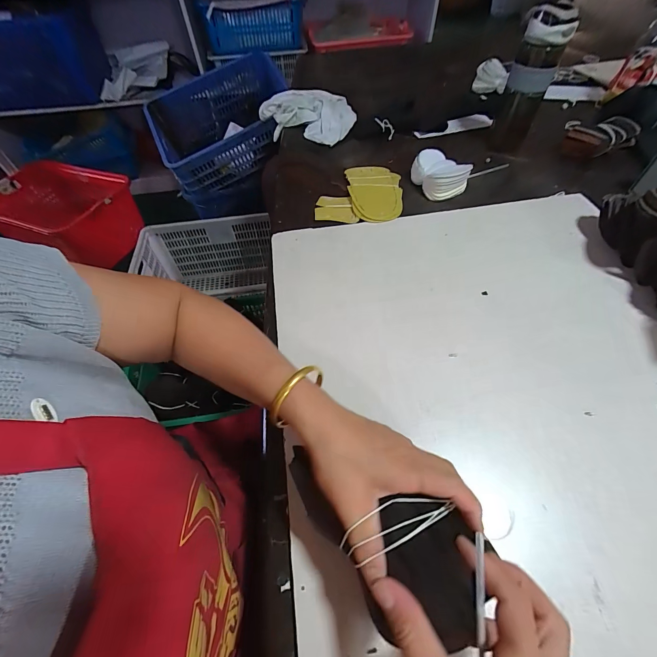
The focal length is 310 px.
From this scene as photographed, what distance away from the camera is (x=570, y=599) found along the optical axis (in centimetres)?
26.8

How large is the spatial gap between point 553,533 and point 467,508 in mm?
138

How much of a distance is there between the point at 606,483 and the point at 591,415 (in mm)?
72

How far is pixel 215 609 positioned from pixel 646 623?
34.2 cm

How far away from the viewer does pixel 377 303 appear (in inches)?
18.39

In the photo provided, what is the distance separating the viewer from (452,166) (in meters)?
0.618

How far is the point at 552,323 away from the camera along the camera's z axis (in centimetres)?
42.6

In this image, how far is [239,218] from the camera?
135.9cm

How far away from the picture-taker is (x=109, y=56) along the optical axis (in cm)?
193.0

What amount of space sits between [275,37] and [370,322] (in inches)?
77.01

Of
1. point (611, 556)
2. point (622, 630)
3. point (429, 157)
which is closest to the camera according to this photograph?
point (622, 630)

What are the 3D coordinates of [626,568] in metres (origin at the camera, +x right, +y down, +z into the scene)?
(0.263, 0.212, 0.278)

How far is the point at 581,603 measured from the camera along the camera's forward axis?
0.872 ft

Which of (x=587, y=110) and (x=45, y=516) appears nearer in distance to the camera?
(x=45, y=516)

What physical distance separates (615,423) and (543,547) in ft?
0.546

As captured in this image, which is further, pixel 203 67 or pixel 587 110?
pixel 203 67

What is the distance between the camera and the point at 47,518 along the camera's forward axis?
14.7cm

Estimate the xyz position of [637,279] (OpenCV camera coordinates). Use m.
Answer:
(0.459, -0.072, 0.467)

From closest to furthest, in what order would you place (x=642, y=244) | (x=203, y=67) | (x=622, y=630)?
(x=622, y=630)
(x=642, y=244)
(x=203, y=67)

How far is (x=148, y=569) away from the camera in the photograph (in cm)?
16.8

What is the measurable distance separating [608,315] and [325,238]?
42.6cm

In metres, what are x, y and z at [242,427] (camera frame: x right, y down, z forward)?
(-0.143, 0.164, 0.524)

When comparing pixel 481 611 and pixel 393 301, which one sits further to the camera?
pixel 393 301
